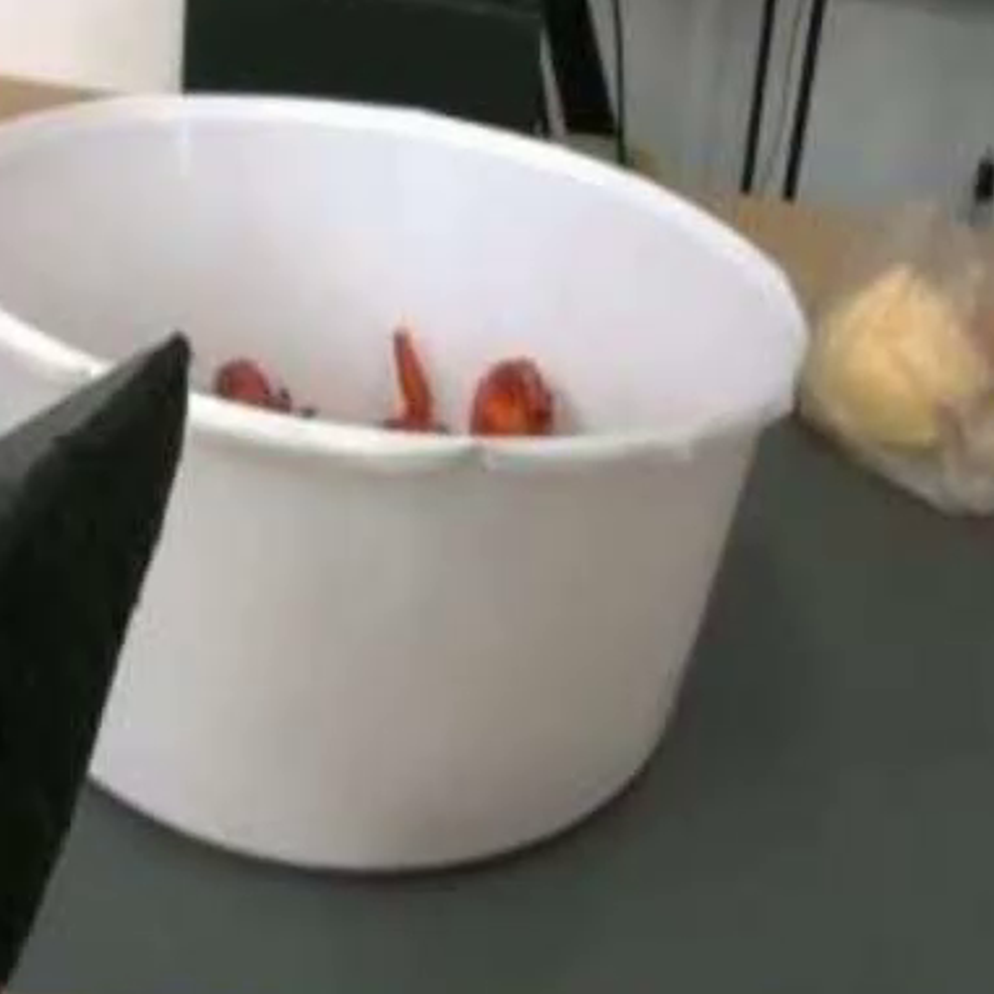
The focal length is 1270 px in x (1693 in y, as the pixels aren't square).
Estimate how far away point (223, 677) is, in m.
0.261
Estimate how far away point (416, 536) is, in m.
0.246
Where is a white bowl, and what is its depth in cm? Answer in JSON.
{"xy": [410, 645], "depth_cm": 25.8}
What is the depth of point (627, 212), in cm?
41.4
